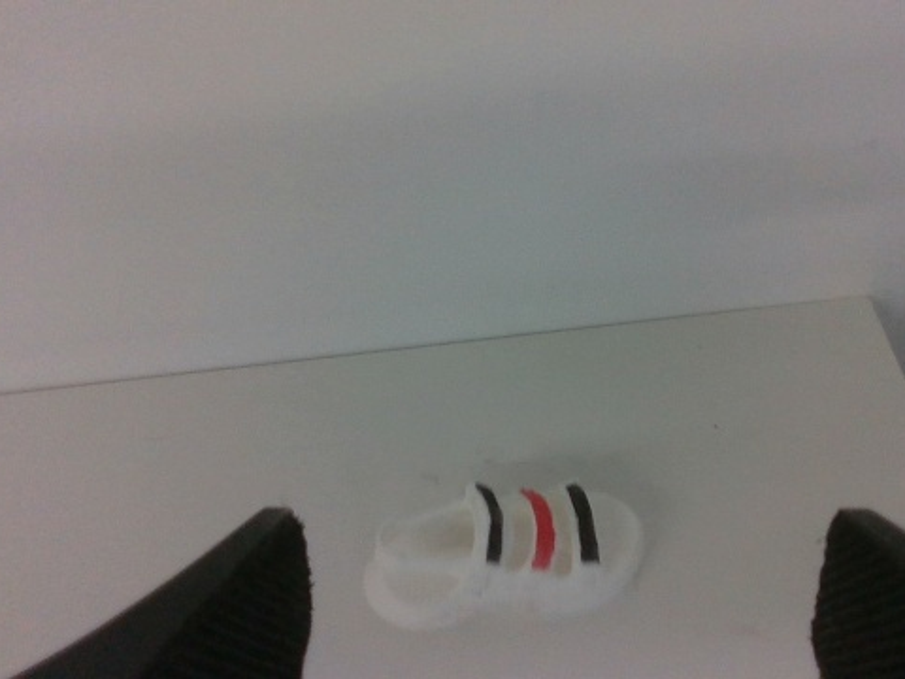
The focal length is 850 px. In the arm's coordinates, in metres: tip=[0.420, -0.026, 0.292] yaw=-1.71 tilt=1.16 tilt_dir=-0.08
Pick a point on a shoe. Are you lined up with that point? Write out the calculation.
Shoe: pixel (510, 549)
Where the gripper would land if it went straight down: below the picture
Gap right in the picture ~ -0.044 m
Gap up in the picture ~ 0.153 m
Picture right, in the arm's axes = (cos(yaw), sin(yaw)) = (cos(-1.71), sin(-1.71)) = (-0.139, -0.990)
Picture up, in the arm's axes = (-sin(yaw), cos(yaw)) = (0.990, -0.139)
Move = gap right * picture right + gap up * picture up = -0.044 * (-0.139, -0.990) + 0.153 * (0.990, -0.139) = (0.158, 0.022) m
New position = tip + move = (0.420, -0.026) + (0.158, 0.022) = (0.578, -0.004) m
Distance to move = sqrt(0.158**2 + 0.022**2) = 0.160 m
Lined up (within 0.02 m)? 0.160 >= 0.02, so no
